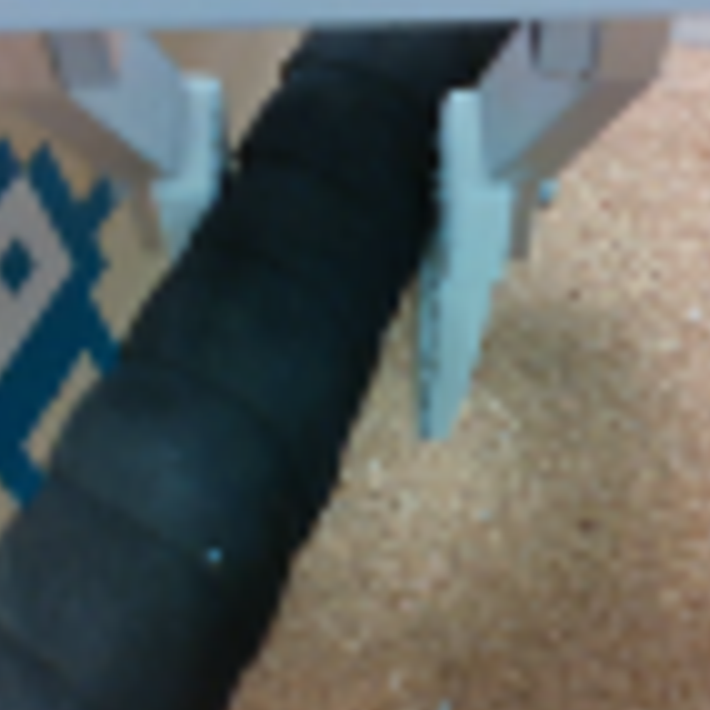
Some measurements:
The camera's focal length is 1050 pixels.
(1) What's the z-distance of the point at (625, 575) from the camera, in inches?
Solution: It's about 10 in away.
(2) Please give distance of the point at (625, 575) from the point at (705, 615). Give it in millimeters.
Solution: Straight line: 20 mm.
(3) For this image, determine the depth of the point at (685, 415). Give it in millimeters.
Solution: That's 282 mm.
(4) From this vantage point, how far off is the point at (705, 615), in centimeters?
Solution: The camera is 25 cm from the point at (705, 615).
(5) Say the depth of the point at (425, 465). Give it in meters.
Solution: About 0.28 m.
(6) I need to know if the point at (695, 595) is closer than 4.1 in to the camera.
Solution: no
